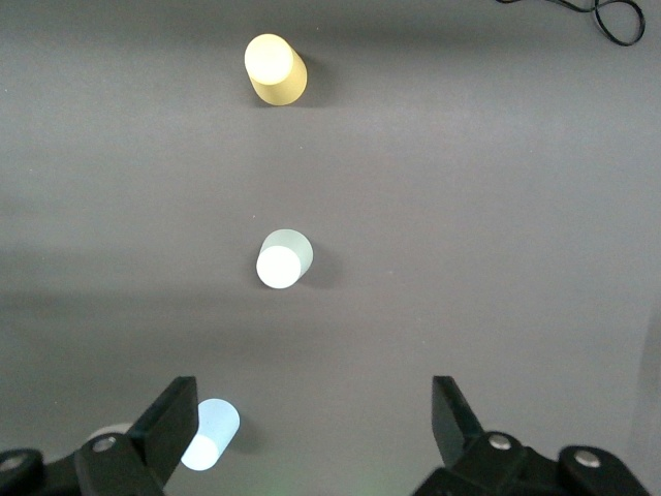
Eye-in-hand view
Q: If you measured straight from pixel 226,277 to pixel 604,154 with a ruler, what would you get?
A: Measured in 3D, the distance from pixel 226,277 to pixel 604,154 is 575 millimetres.
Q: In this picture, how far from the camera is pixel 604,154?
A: In camera coordinates, pixel 604,154 has a depth of 561 millimetres.
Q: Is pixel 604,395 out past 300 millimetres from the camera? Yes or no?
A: Yes.
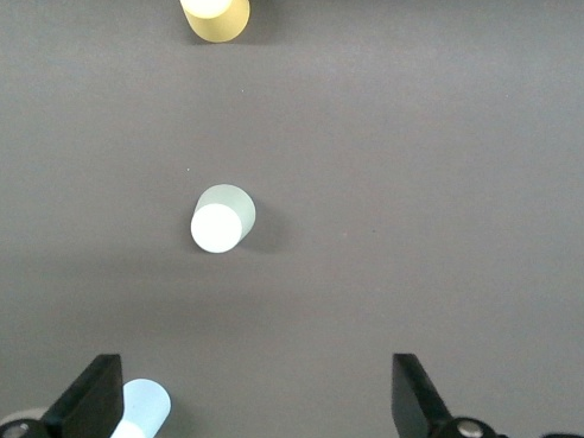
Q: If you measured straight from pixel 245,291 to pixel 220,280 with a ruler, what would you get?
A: Measured in 3D, the distance from pixel 245,291 to pixel 220,280 is 36 millimetres.
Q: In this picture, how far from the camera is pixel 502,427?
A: In camera coordinates, pixel 502,427 has a depth of 664 millimetres.
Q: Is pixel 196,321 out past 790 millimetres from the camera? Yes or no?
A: No.
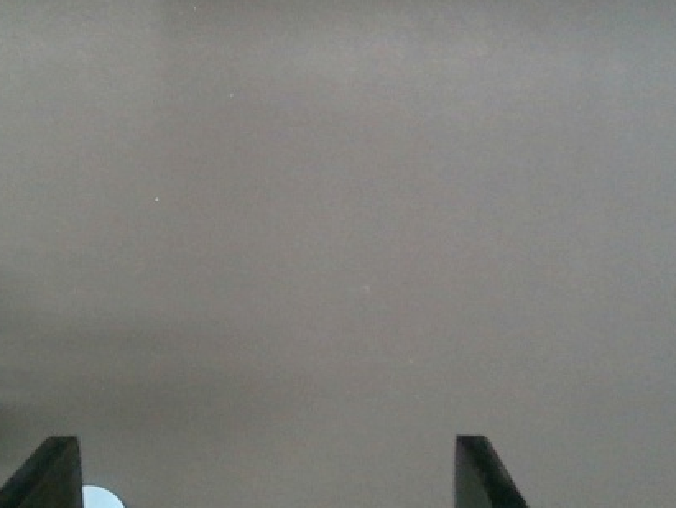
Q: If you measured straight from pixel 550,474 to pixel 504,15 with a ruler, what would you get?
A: Measured in 3D, the distance from pixel 550,474 to pixel 504,15 is 461 millimetres.
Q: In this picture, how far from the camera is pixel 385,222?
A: In camera coordinates, pixel 385,222 has a depth of 614 millimetres.
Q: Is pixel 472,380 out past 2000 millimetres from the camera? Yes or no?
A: No.
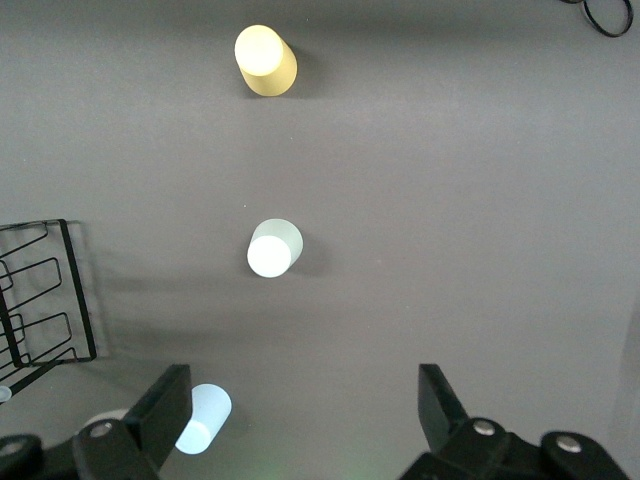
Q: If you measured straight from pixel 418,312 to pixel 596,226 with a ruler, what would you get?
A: Measured in 3D, the distance from pixel 418,312 to pixel 596,226 is 294 millimetres.
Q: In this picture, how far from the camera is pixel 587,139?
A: In camera coordinates, pixel 587,139 has a depth of 548 millimetres.
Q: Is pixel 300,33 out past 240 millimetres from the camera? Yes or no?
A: Yes.
